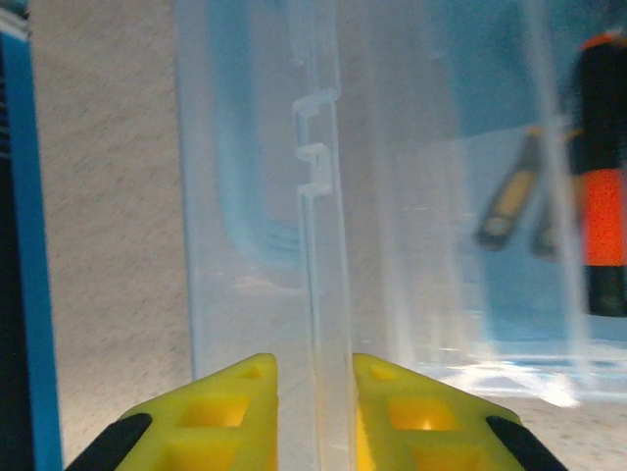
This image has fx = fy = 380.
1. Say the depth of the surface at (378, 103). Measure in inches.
11.9 in
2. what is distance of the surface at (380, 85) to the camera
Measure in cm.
30.1 cm
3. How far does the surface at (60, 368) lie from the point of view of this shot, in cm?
44.9 cm
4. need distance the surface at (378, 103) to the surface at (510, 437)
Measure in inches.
11.0 in
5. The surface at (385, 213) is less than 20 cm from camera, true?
No
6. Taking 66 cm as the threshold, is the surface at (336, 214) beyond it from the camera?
No
